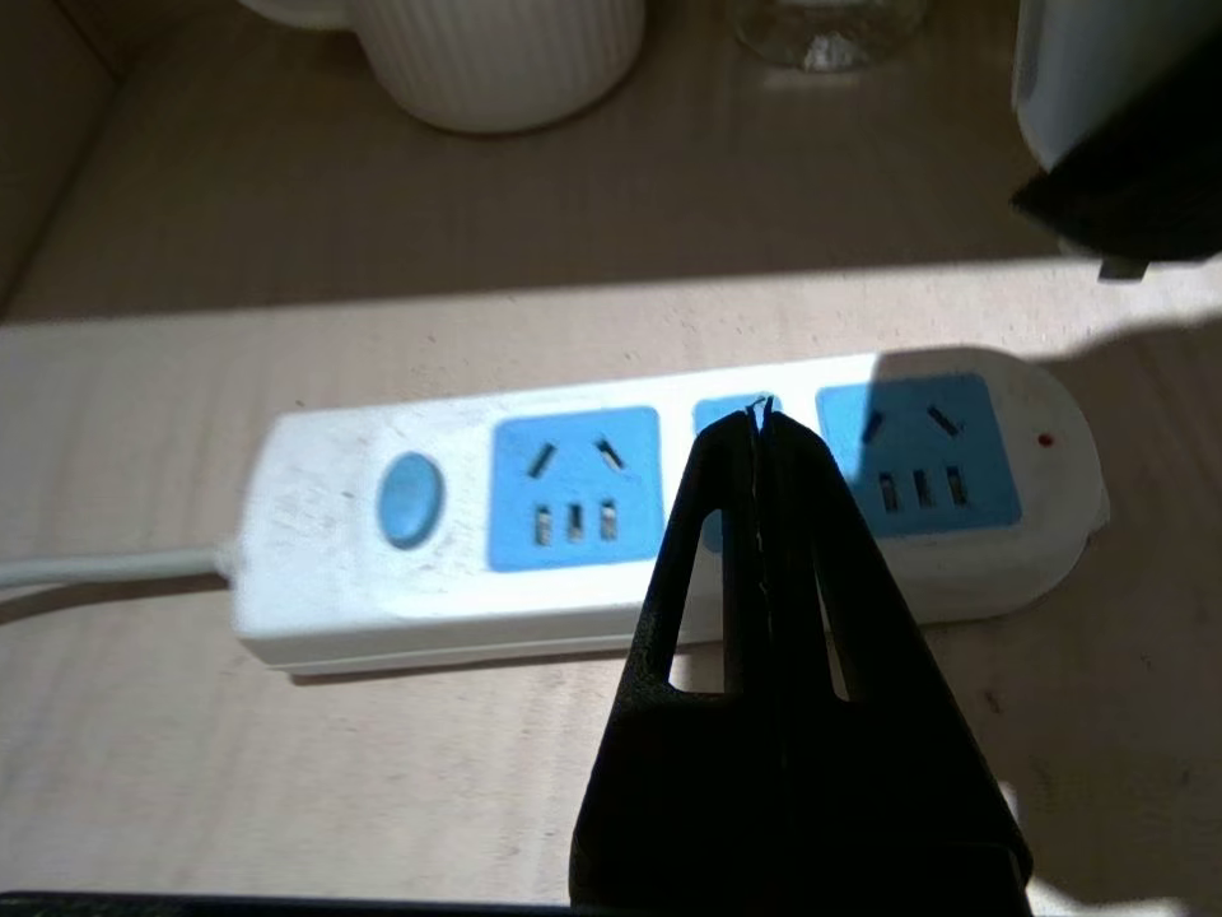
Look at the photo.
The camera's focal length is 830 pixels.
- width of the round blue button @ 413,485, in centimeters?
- Just about 1.2 centimeters.
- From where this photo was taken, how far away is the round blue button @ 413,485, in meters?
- Approximately 0.158 meters.
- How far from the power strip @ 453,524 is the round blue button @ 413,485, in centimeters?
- Approximately 1.2 centimeters.
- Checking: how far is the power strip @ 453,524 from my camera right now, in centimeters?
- Roughly 15.6 centimeters.
